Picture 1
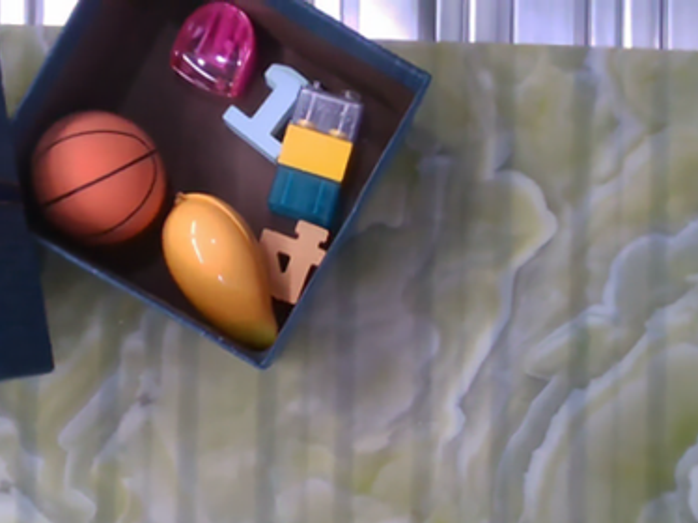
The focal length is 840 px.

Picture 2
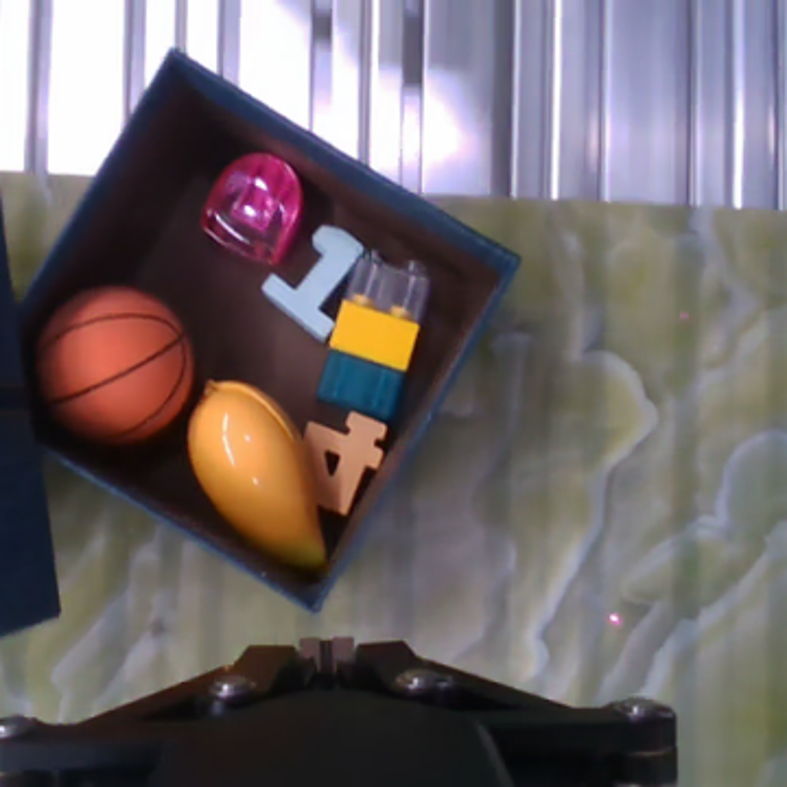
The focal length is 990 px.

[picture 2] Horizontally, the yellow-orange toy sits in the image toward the left.
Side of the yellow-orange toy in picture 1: left.
